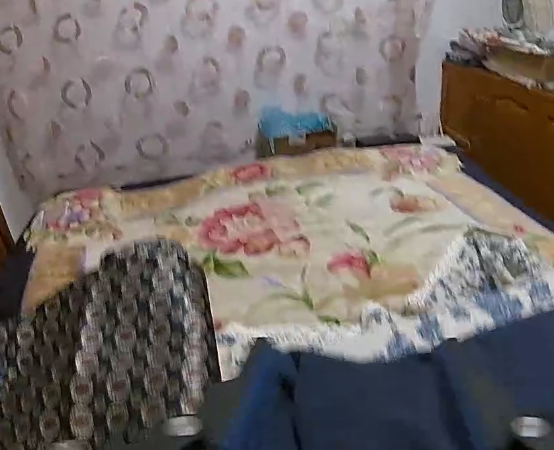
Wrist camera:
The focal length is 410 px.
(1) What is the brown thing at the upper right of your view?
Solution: It's a piece of wooden furniture, like a cabinet or dresser, with a pile of things on top.
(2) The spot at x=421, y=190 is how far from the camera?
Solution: 1.11 m
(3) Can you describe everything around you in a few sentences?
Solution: I see a room where a large cream spread with pink flowers and green leaves lies flat, with dark patterned, blue-and-white and navy fabrics in front of it. Behind it hangs a pale pink curtain with a circle pattern, and a box with something bright blue on top sits near it. A brown wooden piece of furniture with a pile of things on top stands to the right.
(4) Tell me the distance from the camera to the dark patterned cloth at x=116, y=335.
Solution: 0.23 m
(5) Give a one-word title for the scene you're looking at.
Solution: Bedroom
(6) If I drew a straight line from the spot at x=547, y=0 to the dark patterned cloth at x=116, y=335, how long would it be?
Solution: 2.21 m
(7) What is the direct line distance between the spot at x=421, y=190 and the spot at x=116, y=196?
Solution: 0.91 m
